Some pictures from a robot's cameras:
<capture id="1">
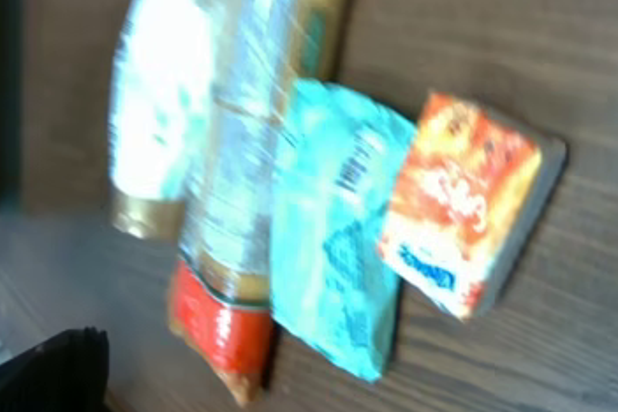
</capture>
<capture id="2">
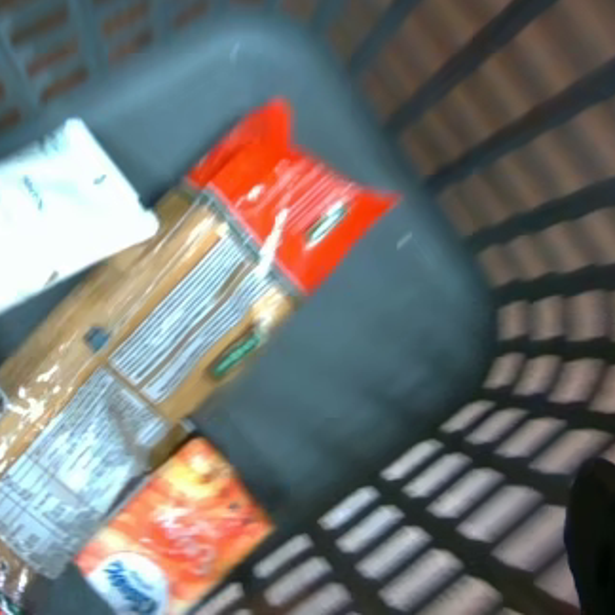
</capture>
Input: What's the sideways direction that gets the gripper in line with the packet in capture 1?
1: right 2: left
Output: 1
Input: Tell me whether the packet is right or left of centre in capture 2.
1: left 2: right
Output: 1
